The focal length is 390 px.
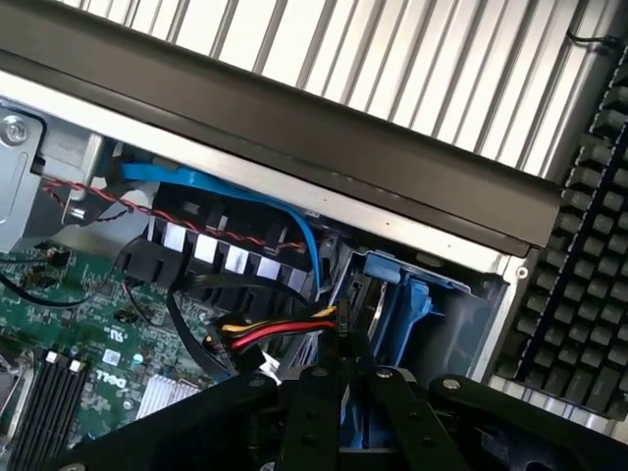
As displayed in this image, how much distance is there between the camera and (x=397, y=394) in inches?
3.77

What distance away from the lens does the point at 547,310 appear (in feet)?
1.007

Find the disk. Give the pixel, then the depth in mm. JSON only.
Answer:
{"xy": [378, 315], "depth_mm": 190}

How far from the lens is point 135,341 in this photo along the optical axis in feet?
1.069

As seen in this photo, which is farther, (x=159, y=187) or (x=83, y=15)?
(x=159, y=187)

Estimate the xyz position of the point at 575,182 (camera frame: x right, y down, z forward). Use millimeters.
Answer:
(208, -46, 303)

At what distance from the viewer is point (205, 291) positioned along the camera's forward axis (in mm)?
246

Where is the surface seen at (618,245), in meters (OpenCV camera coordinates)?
(0.241, 0.005, 0.302)

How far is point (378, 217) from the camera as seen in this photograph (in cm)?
16.4

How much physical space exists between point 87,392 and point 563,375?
0.397 metres

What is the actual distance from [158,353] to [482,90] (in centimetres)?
35.9

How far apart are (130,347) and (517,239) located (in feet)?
1.004

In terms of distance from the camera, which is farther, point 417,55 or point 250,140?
point 417,55

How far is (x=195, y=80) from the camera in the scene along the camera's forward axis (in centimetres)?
16.3

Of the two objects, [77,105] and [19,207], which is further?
[19,207]

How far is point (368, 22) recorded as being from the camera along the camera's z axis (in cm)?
33.1

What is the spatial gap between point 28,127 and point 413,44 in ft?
0.972

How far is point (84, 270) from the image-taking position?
1.061 feet
